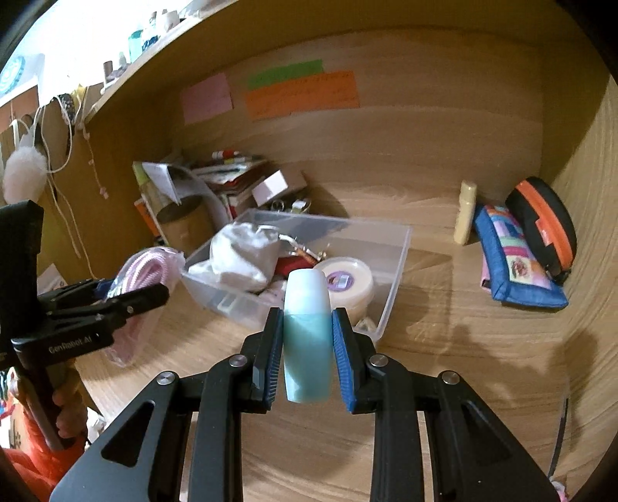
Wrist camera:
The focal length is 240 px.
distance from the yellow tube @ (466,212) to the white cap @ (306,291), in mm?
304 mm.
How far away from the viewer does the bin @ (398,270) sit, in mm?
215 mm.
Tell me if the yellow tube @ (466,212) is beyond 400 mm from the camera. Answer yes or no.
No.
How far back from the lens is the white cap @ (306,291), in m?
0.122 m.
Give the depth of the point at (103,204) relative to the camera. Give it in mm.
353 mm.
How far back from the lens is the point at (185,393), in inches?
2.6 in.
